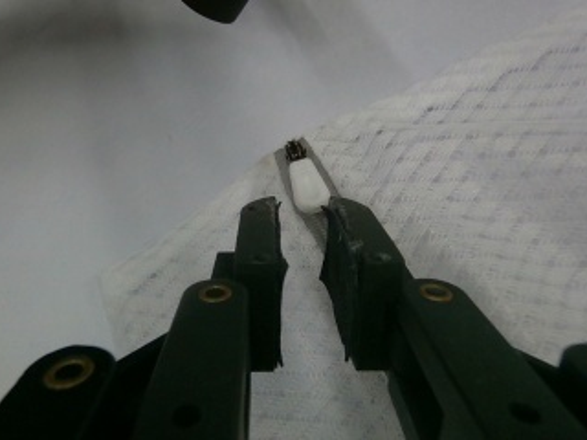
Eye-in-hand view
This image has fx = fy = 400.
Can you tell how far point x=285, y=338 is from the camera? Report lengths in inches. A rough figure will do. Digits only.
5
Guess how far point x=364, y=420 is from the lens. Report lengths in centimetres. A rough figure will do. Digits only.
10
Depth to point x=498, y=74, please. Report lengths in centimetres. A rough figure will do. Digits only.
13
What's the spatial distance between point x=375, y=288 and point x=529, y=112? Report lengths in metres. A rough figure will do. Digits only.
0.09
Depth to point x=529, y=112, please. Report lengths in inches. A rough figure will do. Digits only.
5
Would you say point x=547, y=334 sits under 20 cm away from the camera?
Yes
